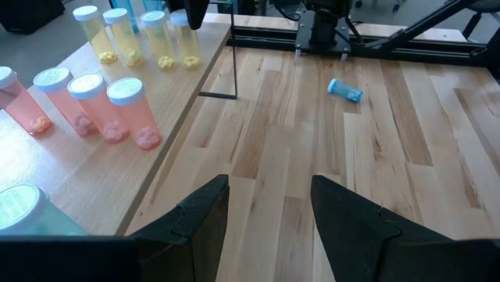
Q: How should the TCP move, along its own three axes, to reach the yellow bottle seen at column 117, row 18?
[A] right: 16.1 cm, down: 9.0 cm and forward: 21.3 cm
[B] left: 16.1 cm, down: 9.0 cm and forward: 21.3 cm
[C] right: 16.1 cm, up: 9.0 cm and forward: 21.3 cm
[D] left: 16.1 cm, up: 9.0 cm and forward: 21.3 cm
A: D
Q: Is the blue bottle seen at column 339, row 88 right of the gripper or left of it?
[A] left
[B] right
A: B
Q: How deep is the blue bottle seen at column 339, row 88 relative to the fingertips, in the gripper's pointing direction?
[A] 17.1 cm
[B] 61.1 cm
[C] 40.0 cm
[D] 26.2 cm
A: C
